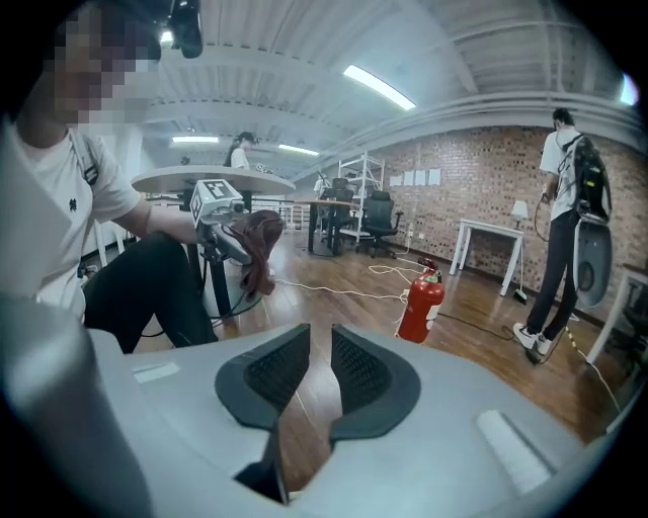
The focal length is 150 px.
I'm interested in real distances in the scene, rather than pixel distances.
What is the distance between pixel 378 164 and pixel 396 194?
2.686 ft

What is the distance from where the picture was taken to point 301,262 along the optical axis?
158.1 cm

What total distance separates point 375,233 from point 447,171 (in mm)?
1591

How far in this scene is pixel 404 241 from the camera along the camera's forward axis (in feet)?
8.758

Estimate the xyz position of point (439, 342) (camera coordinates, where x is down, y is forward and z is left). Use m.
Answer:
(0.444, 0.619, -0.596)

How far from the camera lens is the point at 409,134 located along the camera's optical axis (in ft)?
7.364

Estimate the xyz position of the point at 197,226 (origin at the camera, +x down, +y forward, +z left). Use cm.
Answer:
(-5.6, 23.0, 23.2)

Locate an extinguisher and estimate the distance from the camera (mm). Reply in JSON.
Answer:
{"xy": [422, 307], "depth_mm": 439}

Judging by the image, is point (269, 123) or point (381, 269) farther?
point (269, 123)

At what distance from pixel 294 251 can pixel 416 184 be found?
239.7 cm

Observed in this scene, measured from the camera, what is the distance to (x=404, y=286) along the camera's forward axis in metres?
1.239

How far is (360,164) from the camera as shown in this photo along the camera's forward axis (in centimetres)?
296.4

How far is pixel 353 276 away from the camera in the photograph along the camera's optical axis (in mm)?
1348

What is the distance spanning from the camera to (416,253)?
8.132ft

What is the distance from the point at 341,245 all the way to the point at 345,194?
83.9 cm

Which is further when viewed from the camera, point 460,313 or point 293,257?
point 293,257

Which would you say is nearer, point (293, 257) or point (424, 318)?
point (424, 318)

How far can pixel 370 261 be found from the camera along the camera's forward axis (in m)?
1.853
